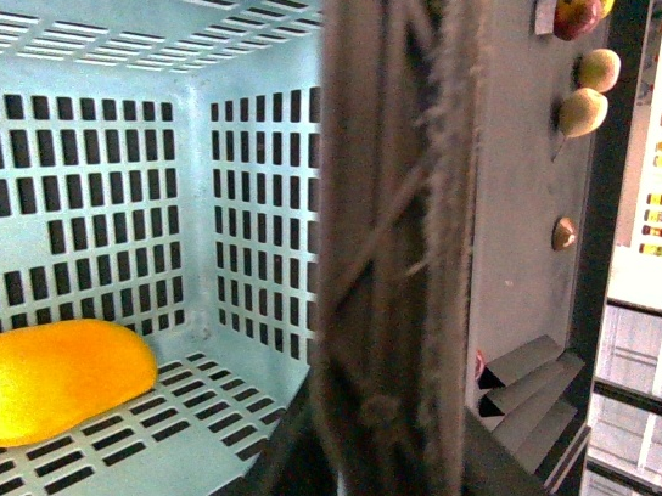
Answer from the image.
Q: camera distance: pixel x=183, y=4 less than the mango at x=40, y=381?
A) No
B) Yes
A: B
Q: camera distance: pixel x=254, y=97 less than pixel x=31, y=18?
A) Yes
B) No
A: B
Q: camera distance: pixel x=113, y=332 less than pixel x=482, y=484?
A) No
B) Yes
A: A
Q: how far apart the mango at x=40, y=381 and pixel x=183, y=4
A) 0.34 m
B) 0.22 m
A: B
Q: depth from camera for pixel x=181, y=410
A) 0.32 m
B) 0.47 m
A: A
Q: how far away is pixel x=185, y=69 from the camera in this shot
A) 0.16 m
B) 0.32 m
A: B
